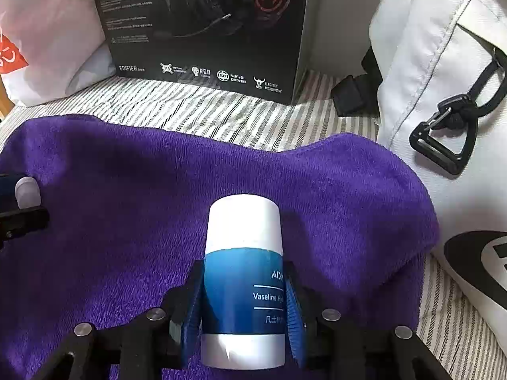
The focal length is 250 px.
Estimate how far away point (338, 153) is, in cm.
12.8
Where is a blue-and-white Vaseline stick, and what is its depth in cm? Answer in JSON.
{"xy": [243, 295], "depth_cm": 8.8}
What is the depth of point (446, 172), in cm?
9.0
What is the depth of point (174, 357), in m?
0.062
